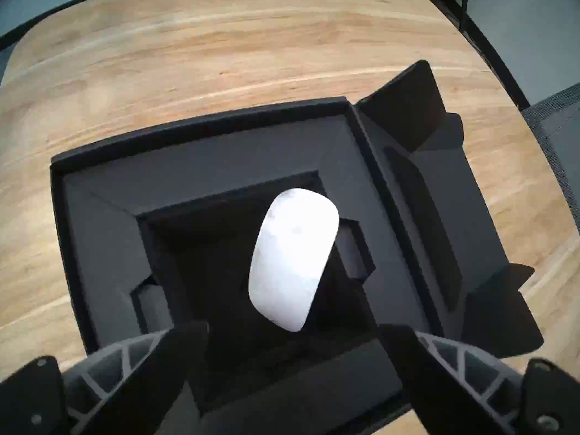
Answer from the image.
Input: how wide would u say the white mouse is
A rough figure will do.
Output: About 0.05 metres, judging by the image.
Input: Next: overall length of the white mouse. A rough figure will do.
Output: Approximately 0.11 metres.
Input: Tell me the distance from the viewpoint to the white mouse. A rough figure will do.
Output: I'd estimate 0.18 metres.
